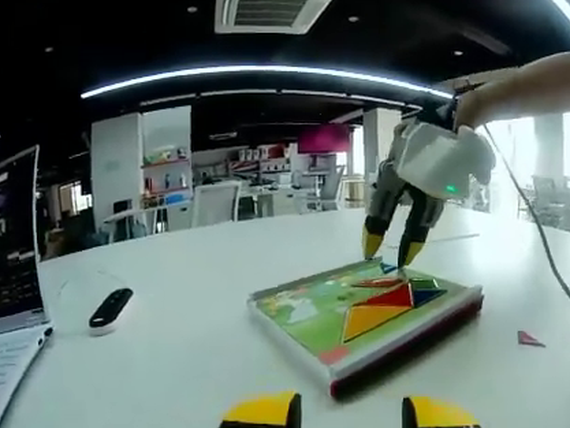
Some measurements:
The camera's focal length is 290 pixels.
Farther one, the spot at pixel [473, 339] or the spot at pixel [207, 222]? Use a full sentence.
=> Looking at the spot at pixel [473, 339] and the spot at pixel [207, 222], the one further back is the spot at pixel [207, 222].
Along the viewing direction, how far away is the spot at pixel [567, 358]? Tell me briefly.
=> The depth of the spot at pixel [567, 358] is 13.9 cm.
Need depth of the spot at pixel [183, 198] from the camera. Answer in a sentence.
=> The camera's distance to the spot at pixel [183, 198] comes out to 342.3 cm.
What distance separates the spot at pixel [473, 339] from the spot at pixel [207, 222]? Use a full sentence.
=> From the spot at pixel [473, 339] to the spot at pixel [207, 222] it is 201.7 cm.
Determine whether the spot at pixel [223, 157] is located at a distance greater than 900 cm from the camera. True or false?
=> false
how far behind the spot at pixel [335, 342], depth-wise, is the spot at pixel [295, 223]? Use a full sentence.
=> The range offset of the spot at pixel [295, 223] beyond the spot at pixel [335, 342] is 72.1 cm.
